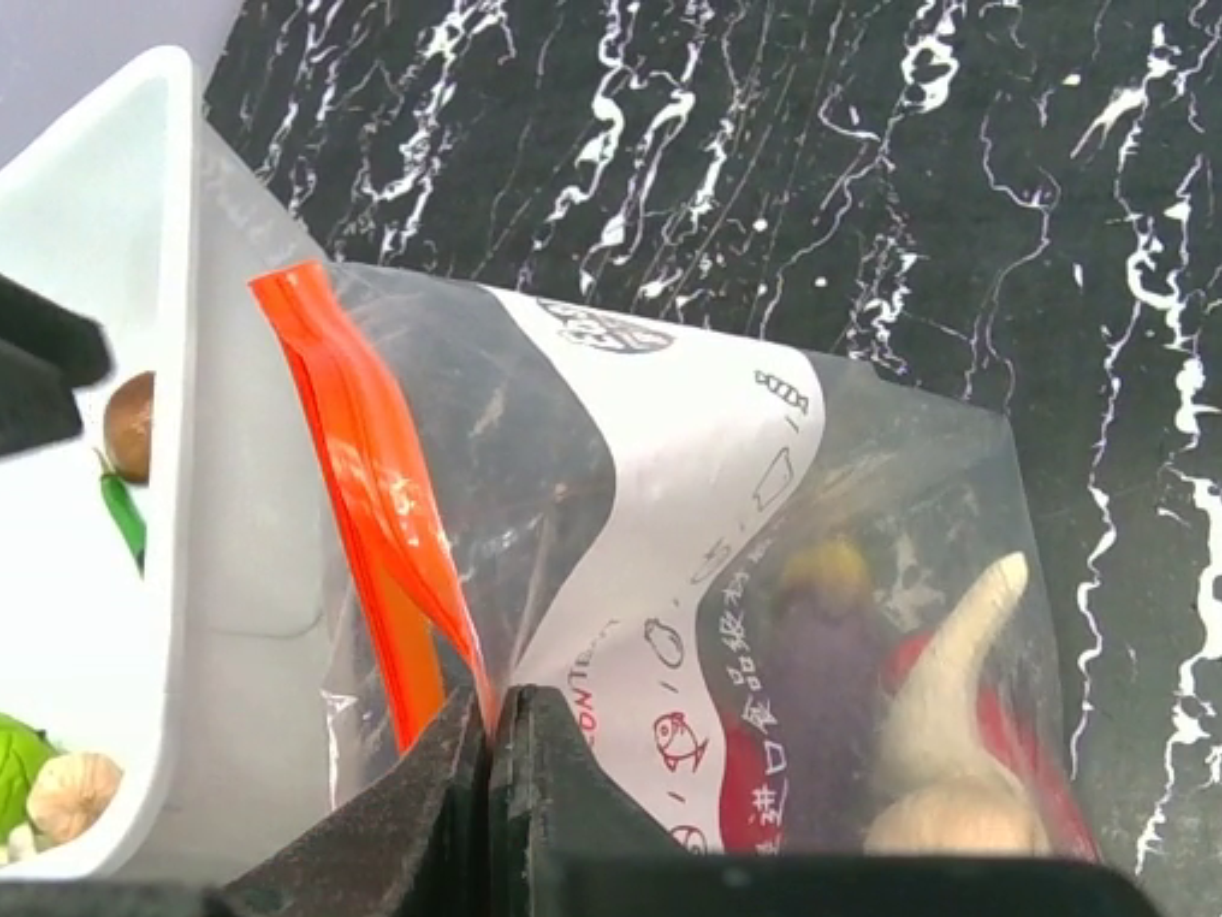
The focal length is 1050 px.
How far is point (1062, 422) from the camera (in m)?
0.373
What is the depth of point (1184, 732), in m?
0.320
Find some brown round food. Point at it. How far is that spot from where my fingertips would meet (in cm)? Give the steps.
Where the fingertips would meet: at (496, 709), depth ≈ 14.9 cm
Brown round food: at (123, 432), depth ≈ 62.6 cm
Forward = object depth - fingertip depth = 62.6 - 14.9 = 47.7 cm
Right of the fingertips ≈ -25.1 cm
Down from the fingertips ≈ -11.1 cm
Total distance = √(forward² + right² + down²) = √(47.7² + (-25.1)² + (-11.1)²) = 55.0 cm
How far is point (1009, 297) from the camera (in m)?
0.400
